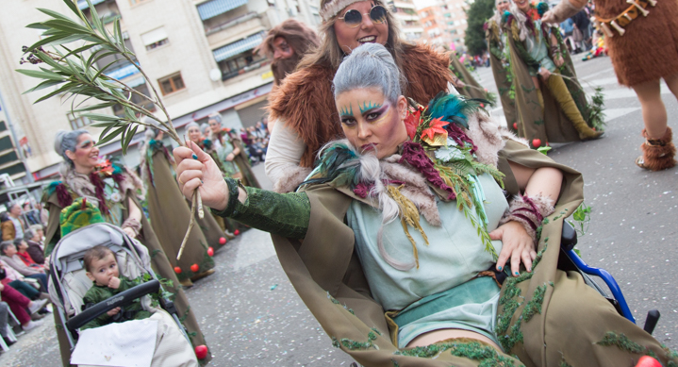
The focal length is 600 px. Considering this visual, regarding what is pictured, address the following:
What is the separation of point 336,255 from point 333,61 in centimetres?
115

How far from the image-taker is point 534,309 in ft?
6.02

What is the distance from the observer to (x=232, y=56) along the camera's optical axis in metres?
40.4

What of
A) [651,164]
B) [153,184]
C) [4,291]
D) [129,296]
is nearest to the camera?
[129,296]

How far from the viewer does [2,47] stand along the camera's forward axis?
39.9 m

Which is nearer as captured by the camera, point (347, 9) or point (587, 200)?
point (347, 9)

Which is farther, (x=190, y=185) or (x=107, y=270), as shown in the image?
(x=107, y=270)

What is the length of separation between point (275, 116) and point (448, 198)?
3.39ft

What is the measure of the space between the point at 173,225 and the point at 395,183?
19.2 feet

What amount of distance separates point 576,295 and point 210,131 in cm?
827

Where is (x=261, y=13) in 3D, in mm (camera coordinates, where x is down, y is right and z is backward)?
(-11491, -5168, -40590)

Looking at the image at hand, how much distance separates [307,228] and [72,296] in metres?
2.53

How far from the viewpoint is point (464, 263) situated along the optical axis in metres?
2.12

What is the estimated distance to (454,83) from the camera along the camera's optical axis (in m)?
2.91

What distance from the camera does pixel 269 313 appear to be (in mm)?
5457

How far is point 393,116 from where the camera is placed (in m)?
2.27

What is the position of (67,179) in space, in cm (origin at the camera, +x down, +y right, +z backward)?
(-3, -200, -458)

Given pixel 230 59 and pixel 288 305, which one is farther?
pixel 230 59

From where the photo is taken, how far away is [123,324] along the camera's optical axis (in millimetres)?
3514

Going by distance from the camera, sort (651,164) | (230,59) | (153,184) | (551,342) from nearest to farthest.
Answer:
(551,342)
(651,164)
(153,184)
(230,59)

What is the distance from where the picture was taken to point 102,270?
3.95 meters

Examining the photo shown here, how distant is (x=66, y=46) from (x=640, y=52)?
13.4ft

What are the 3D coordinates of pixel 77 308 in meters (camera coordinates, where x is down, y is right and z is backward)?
(0.79, -1.65, -3.93)
